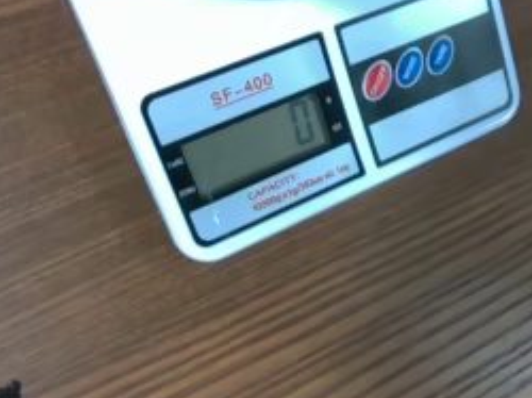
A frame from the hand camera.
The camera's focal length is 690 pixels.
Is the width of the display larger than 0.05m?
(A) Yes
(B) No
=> B
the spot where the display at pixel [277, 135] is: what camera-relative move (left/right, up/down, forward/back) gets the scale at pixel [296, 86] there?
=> left 0.007m, down 0.017m and back 0.000m
